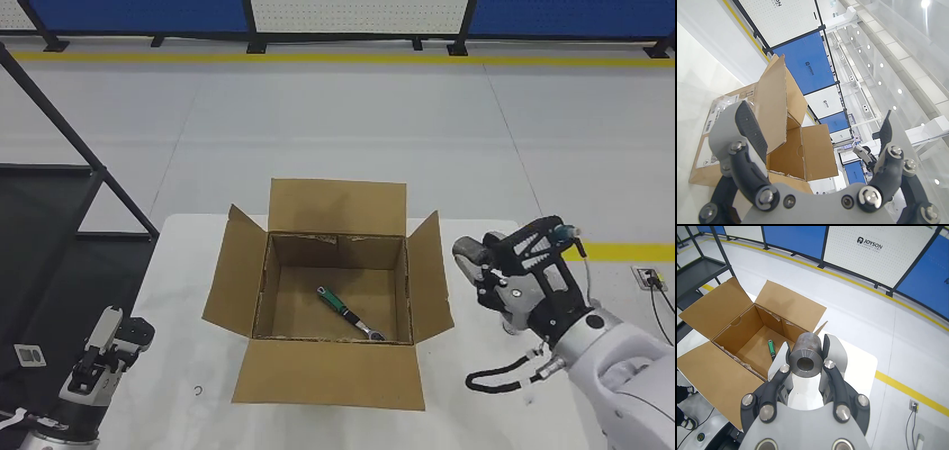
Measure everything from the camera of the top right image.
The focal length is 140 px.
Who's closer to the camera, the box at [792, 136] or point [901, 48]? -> box at [792, 136]
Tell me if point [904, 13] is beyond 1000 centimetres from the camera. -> No.
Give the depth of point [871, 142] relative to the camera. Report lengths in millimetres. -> 5773
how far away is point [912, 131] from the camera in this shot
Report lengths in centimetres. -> 511.3
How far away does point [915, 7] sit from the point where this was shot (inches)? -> 181.8
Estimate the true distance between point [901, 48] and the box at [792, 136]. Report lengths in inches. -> 284.8
